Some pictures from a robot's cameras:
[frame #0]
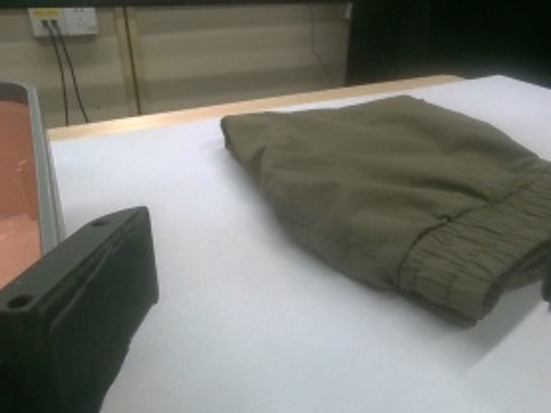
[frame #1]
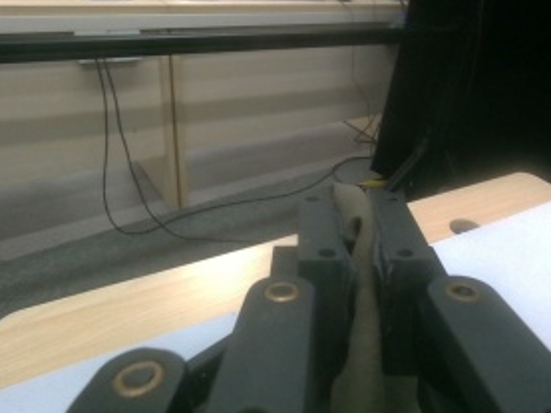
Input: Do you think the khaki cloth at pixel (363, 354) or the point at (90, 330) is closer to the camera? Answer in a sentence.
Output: Out of the khaki cloth at pixel (363, 354) and the point at (90, 330), closest to the camera is the khaki cloth at pixel (363, 354).
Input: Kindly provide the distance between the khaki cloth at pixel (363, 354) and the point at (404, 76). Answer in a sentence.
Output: The actual distance between the khaki cloth at pixel (363, 354) and the point at (404, 76) is close to 1.504 m.
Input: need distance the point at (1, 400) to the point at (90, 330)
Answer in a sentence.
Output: Taking depth into account, the point at (1, 400) and the point at (90, 330) are 0.088 m apart.
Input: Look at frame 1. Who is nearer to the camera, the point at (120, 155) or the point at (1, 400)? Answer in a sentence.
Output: When the point at (120, 155) and the point at (1, 400) are compared by distance to the camera, the closer is the point at (1, 400).
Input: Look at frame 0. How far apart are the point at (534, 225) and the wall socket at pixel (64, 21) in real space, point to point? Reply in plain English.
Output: Straight-line distance, the point at (534, 225) to the wall socket at pixel (64, 21): 1.381 m.
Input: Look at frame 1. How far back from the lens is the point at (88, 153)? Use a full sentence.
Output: The camera's distance to the point at (88, 153) comes out to 1.346 m.
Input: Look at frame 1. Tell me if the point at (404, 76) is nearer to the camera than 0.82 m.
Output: No
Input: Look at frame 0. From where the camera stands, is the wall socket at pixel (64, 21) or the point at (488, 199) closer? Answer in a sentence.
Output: From the camera's viewpoint, the closer of the wall socket at pixel (64, 21) and the point at (488, 199) is the point at (488, 199).
